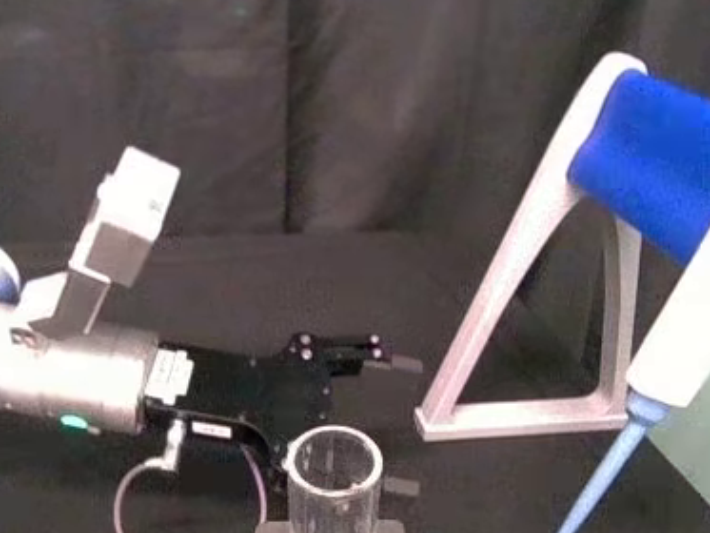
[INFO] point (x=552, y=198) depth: 486 mm.
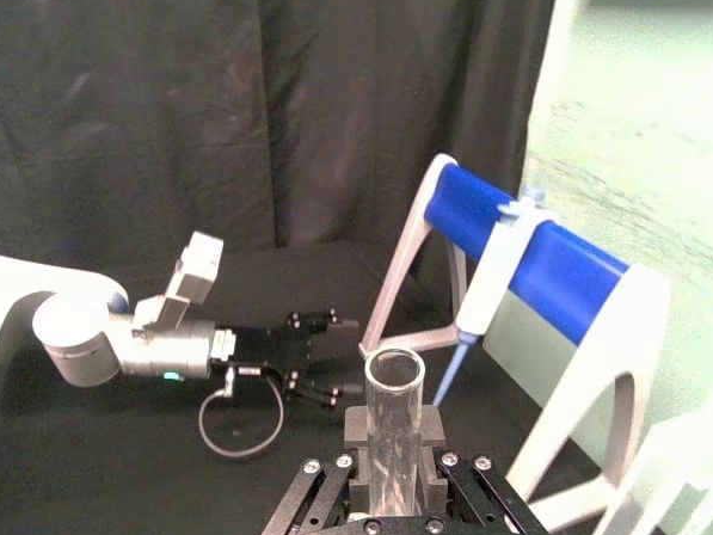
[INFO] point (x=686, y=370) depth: 690 mm.
